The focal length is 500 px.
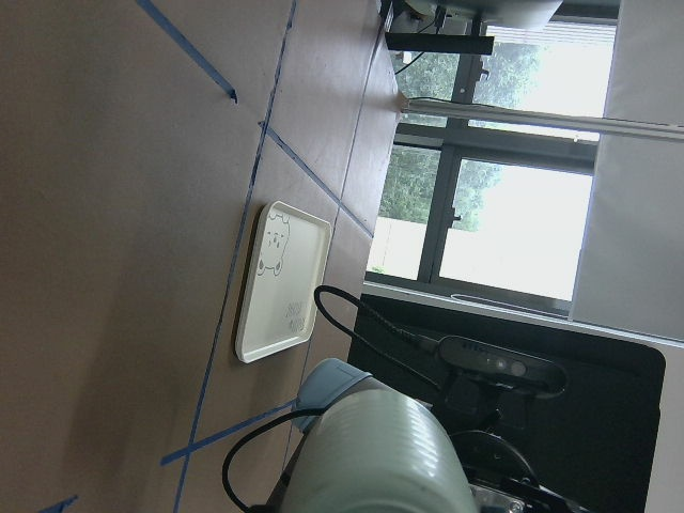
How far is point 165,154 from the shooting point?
43.2 centimetres

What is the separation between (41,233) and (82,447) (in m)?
0.185

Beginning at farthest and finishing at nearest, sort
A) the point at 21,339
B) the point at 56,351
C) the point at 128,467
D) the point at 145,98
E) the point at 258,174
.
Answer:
the point at 258,174, the point at 128,467, the point at 145,98, the point at 56,351, the point at 21,339

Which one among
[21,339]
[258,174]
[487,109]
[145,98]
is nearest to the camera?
[21,339]

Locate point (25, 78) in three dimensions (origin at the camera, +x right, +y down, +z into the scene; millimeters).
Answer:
(-188, -107, 293)

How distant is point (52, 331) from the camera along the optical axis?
34.8 cm

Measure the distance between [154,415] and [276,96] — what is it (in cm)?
39.6

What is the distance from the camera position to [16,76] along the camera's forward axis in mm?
287

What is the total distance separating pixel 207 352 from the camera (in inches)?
22.68

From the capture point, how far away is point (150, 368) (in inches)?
18.52

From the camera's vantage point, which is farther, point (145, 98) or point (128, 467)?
point (128, 467)

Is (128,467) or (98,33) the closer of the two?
(98,33)

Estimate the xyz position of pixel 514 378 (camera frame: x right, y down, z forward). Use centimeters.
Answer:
(12.9, 8.9, 37.1)

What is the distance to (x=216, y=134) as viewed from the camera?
0.506 m

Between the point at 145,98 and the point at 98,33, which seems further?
the point at 145,98

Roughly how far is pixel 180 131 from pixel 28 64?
6.25 inches

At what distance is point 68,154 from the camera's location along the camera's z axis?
0.334m

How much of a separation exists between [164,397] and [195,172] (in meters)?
0.227

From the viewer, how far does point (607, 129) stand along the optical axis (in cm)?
125.8

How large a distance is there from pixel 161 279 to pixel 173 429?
0.179 meters

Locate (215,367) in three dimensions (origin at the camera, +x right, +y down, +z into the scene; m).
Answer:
(-0.154, 0.130, 0.601)

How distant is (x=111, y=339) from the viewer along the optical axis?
409mm

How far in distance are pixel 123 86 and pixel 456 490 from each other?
35.1 cm
